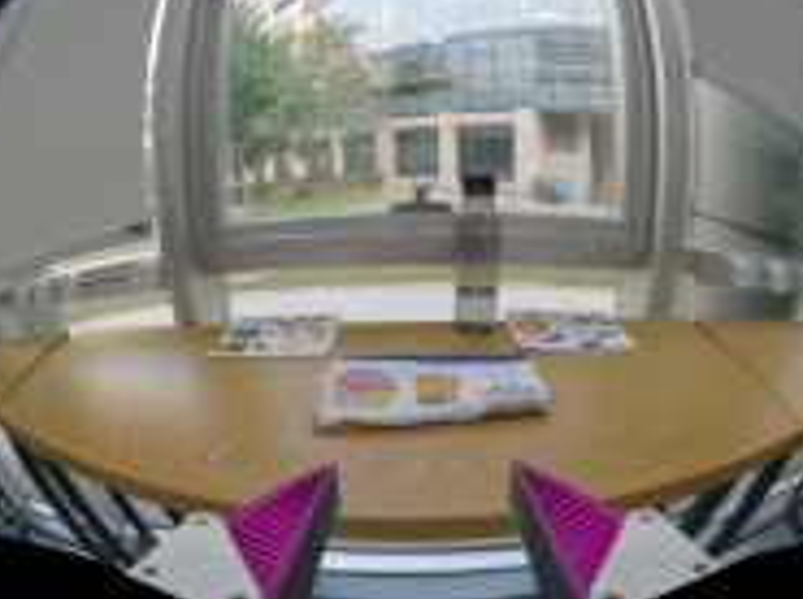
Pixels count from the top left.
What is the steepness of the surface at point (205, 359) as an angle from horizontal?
roughly 0°
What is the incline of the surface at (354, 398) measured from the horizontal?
roughly 3°
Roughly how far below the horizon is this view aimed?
roughly 21°
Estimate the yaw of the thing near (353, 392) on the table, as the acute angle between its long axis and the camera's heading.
roughly 89°
